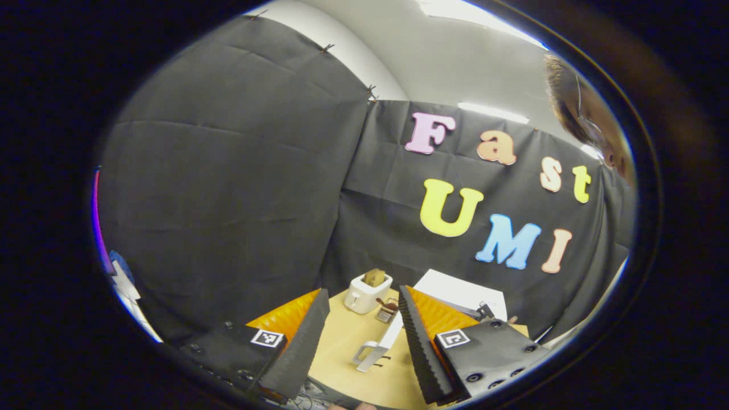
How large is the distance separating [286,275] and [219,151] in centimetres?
83.8

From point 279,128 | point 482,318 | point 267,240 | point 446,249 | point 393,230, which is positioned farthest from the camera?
point 393,230

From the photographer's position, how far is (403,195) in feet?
3.52

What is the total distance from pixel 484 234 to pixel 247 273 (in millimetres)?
1291

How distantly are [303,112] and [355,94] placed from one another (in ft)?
1.65

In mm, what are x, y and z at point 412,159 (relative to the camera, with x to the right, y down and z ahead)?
(303, -361, 1093)

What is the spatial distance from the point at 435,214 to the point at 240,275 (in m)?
1.11

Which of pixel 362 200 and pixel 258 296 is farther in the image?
pixel 362 200

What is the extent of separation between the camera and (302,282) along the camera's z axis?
3.485ft

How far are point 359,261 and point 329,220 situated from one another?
35.8 cm

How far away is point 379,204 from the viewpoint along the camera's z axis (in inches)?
44.01

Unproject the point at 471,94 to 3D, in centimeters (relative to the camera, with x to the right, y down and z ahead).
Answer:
(183.6, -223.1, 209.7)

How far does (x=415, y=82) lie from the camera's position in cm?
245.5

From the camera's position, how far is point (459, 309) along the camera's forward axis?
1.592ft

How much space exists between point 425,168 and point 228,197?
1.07 metres

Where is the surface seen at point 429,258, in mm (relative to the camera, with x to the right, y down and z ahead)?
(380, 330, 980)

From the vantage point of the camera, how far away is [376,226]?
110.8 centimetres

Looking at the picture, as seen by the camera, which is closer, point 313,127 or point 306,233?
point 313,127

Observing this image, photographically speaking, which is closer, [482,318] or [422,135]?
[482,318]

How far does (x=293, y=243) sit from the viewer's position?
951 millimetres

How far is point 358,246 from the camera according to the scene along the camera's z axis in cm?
113.8

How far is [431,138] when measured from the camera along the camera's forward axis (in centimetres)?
107.0

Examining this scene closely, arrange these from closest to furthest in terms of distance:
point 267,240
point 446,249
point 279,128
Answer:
point 279,128 → point 267,240 → point 446,249
